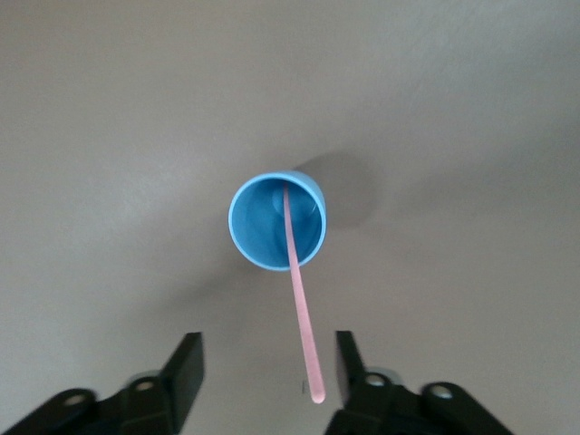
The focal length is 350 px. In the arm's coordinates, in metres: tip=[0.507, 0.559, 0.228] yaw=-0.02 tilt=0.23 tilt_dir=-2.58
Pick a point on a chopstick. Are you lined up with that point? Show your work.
Chopstick: at (301, 312)
Going straight down, the gripper lands at: (300, 272)
Offset right in the image: about 0.006 m
Offset up in the image: about -0.012 m
Image right, in the arm's axes = (cos(yaw), sin(yaw)) = (cos(-0.02), sin(-0.02)) = (1.000, -0.020)
Image up, in the arm's axes = (-sin(yaw), cos(yaw)) = (0.020, 1.000)
Move = offset right * image right + offset up * image up = 0.006 * (1.000, -0.020) + (-0.012) * (0.020, 1.000) = (0.006, -0.012) m
Target = tip + move = (0.507, 0.559) + (0.006, -0.012) = (0.513, 0.547) m
Distance to move = sqrt(0.006^2 + (-0.012)^2) = 0.013 m
Lined up (within 0.02 m)? 0.013 < 0.02, so yes
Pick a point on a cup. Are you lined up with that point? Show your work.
Cup: at (263, 230)
Going straight down, the gripper lands at: (300, 272)
Offset right in the image: about -0.051 m
Offset up in the image: about 0.004 m
Image right, in the arm's axes = (cos(yaw), sin(yaw)) = (cos(-0.02), sin(-0.02)) = (1.000, -0.020)
Image up, in the arm's axes = (-sin(yaw), cos(yaw)) = (0.020, 1.000)
Move = offset right * image right + offset up * image up = -0.051 * (1.000, -0.020) + 0.004 * (0.020, 1.000) = (-0.051, 0.005) m
Target = tip + move = (0.507, 0.559) + (-0.051, 0.005) = (0.456, 0.564) m
Distance to move = sqrt((-0.051)^2 + 0.005^2) = 0.051 m
Lined up (within 0.02 m)? 0.051 >= 0.02, so no
